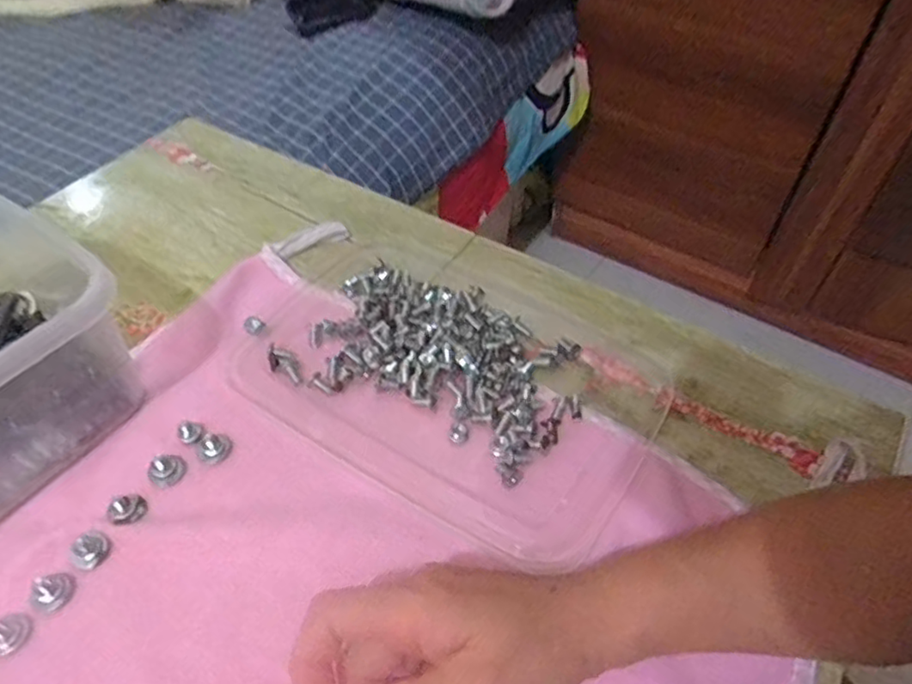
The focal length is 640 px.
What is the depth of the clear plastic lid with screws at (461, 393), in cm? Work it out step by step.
Opposite edges: (293, 294), (616, 508)
Real size ≈ 22.5 cm
Apparent size = √((616 − 293)² + (508 − 294)²) = 387 px
Depth = focal length × real size ÷ apparent size = 640 × 22.5 ÷ 387 = 37.2 cm
